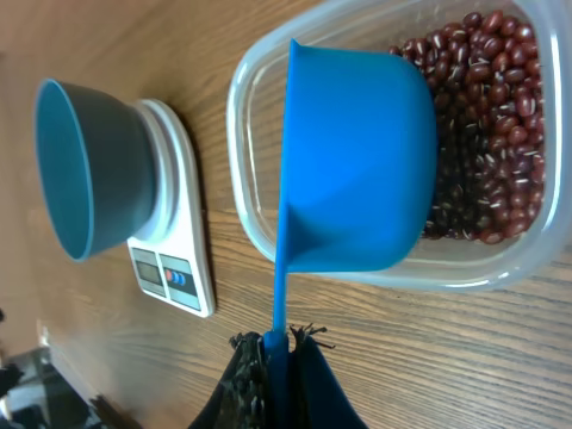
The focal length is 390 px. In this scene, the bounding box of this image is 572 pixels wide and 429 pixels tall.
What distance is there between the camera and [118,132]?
0.323m

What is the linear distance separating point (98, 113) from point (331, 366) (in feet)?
0.894

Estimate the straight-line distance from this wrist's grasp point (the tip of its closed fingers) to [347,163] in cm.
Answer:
5.5

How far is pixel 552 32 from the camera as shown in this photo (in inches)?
4.05

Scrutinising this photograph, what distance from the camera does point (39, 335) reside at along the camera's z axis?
3.505 feet

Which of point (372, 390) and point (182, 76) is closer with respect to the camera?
point (372, 390)

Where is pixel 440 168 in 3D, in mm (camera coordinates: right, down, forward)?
(69, -20, 171)

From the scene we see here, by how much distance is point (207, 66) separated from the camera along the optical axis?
1.128 ft

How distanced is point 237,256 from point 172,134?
5.08 inches

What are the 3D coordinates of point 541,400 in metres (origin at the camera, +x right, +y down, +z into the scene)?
(0.125, 0.091, 0.186)

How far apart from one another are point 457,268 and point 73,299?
0.837m

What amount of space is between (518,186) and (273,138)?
12.6cm

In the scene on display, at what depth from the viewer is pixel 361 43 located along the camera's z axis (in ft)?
0.579

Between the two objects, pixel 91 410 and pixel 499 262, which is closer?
pixel 499 262

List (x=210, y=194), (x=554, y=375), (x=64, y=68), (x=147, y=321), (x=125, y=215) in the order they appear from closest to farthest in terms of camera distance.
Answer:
1. (x=554, y=375)
2. (x=125, y=215)
3. (x=210, y=194)
4. (x=147, y=321)
5. (x=64, y=68)

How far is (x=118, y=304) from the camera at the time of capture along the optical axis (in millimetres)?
602

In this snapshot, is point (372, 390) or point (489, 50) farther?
point (372, 390)

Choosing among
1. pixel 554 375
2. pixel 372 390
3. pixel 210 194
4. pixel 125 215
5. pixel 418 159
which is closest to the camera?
pixel 418 159

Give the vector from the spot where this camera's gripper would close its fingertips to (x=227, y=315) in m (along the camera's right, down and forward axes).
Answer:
(-0.058, 0.064, 0.286)

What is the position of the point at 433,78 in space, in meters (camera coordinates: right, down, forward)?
(0.064, -0.059, 0.165)

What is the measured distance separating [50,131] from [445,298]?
1.337ft

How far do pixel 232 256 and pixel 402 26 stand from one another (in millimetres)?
250

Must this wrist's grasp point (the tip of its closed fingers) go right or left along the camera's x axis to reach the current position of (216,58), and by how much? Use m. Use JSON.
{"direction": "left", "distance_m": 0.061}

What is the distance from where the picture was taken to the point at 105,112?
32.2 centimetres

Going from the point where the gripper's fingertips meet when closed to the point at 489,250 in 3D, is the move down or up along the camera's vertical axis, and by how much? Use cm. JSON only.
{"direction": "up", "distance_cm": 2.0}

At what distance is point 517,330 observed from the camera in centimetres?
18.9

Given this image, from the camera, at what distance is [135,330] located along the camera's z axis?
0.567m
